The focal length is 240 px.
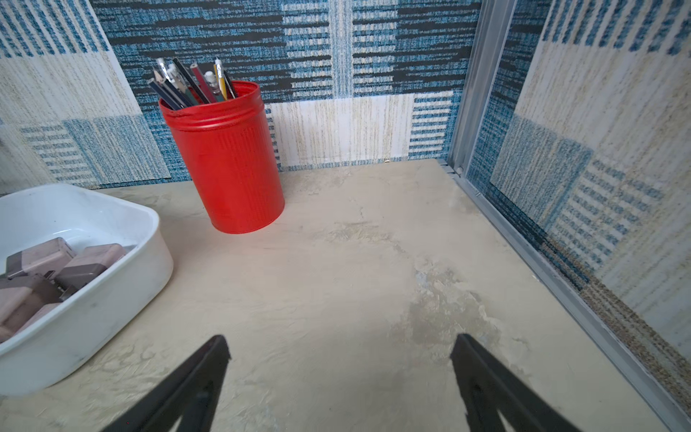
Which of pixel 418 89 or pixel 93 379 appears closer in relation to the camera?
pixel 93 379

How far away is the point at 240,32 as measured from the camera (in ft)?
1.164

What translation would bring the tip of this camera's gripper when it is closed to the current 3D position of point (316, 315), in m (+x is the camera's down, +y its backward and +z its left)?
(0.039, -0.136, 0.024)

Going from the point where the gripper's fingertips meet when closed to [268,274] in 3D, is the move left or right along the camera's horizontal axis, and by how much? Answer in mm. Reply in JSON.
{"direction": "left", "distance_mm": 81}

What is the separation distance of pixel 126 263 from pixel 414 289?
0.266m

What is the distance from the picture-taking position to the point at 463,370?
8.9 cm

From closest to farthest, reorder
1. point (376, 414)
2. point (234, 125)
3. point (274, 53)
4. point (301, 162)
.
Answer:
point (376, 414)
point (234, 125)
point (274, 53)
point (301, 162)

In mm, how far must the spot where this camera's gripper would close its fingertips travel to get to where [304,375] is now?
123

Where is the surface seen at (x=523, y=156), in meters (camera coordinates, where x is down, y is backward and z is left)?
(-0.078, -0.348, -0.263)

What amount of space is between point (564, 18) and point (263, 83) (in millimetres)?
398

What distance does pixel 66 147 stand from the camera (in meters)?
0.414

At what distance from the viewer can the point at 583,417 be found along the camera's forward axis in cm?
16.8

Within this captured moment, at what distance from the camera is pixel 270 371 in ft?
0.642

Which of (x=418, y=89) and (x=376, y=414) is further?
(x=418, y=89)

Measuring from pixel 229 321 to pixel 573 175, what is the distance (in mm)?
404

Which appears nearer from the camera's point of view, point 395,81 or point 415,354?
point 415,354

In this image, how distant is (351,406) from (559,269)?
310mm

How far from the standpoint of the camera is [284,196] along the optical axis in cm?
38.5

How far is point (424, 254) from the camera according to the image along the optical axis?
0.284 m

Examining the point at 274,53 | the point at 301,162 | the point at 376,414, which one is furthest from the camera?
the point at 301,162

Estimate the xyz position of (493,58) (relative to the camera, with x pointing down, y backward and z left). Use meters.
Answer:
(-0.230, -0.380, -0.240)

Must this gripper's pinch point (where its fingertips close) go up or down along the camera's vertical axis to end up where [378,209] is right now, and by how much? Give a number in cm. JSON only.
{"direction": "up", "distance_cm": 5.8}

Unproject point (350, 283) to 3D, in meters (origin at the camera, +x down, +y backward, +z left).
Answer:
(0.067, -0.257, -0.009)

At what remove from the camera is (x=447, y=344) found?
207mm

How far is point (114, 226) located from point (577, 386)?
48.9 centimetres

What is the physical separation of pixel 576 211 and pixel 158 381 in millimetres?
449

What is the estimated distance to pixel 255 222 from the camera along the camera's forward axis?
31.9cm
